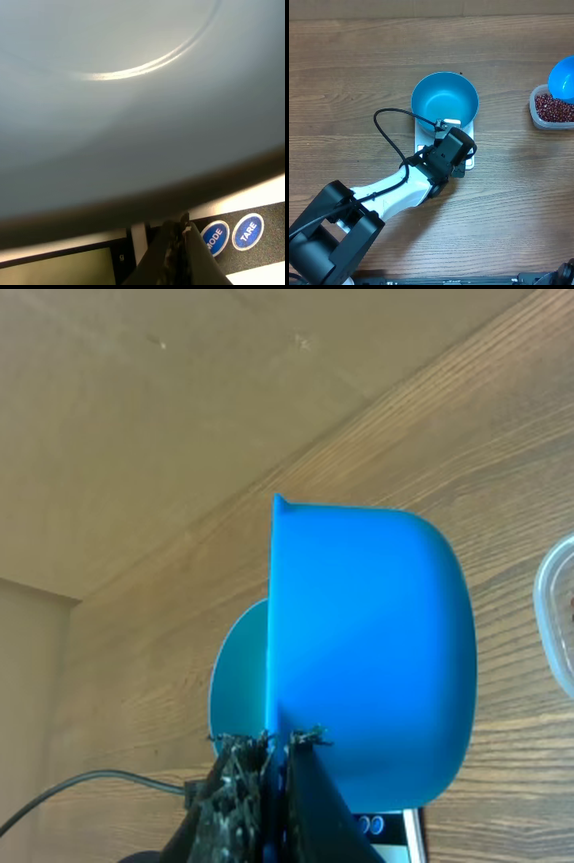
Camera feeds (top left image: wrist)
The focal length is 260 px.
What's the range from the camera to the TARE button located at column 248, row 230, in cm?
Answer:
Approximately 9.6 centimeters.
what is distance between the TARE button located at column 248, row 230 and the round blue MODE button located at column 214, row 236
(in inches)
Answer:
Approximately 0.5 inches.
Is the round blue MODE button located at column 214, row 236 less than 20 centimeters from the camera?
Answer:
Yep.
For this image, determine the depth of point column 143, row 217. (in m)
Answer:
Approximately 0.097 meters.
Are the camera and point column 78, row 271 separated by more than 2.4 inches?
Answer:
Yep.
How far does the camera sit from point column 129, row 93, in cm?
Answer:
Approximately 10.5 centimeters.
